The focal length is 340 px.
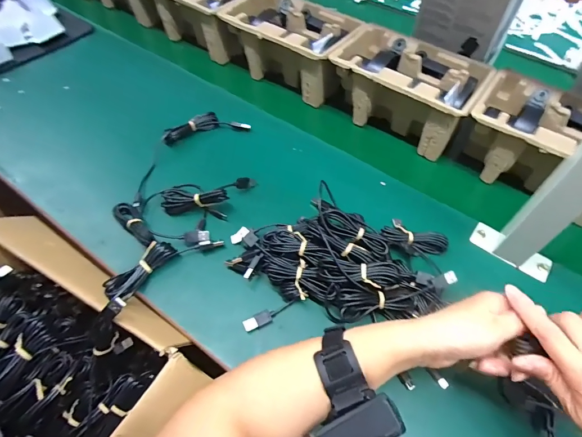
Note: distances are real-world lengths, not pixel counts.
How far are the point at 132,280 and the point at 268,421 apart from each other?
231 mm

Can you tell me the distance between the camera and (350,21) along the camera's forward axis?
59.3 centimetres

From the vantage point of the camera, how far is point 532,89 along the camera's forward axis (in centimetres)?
48.8

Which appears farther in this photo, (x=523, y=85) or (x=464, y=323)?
(x=523, y=85)

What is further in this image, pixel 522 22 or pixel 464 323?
pixel 522 22

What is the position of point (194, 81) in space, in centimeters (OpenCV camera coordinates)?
(-17.0, -24.2, 62.3)

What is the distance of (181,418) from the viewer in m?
0.292

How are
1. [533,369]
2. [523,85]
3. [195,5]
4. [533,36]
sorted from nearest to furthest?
[533,369] < [523,85] < [195,5] < [533,36]

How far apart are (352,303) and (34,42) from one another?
2.603 ft

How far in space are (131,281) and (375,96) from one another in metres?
0.459

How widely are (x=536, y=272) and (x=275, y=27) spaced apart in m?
0.539

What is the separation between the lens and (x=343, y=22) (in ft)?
1.942

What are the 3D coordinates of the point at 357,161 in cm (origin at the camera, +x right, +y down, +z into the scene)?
(10.7, -9.1, 53.9)

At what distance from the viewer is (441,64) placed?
54.1 cm

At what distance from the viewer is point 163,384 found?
0.342 meters

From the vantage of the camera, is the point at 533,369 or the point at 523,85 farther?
the point at 523,85

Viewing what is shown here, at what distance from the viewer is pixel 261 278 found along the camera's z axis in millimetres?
441

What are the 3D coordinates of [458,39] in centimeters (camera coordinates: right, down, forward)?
(31.1, -33.0, 61.3)

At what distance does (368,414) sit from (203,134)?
1.523 feet

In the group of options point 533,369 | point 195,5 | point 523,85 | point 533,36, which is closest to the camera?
point 533,369

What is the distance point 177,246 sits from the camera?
0.449 m

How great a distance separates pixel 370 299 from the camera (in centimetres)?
37.8

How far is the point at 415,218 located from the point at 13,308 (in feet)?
1.775
